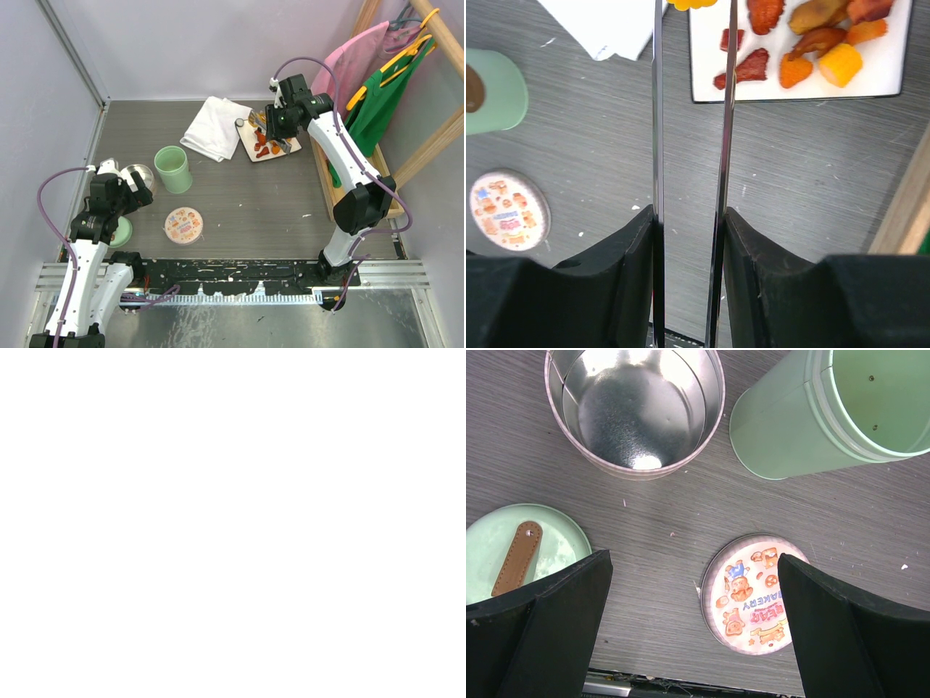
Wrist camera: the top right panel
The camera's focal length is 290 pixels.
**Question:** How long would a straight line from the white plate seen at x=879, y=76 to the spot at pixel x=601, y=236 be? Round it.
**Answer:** 16in

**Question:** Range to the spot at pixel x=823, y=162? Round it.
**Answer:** 13in

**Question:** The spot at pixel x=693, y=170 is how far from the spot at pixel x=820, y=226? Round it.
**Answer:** 7in

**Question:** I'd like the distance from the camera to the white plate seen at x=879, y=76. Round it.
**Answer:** 11in

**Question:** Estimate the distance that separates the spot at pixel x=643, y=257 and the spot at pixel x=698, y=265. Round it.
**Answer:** 13in

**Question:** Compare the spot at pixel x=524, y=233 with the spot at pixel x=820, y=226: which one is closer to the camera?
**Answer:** the spot at pixel x=820, y=226

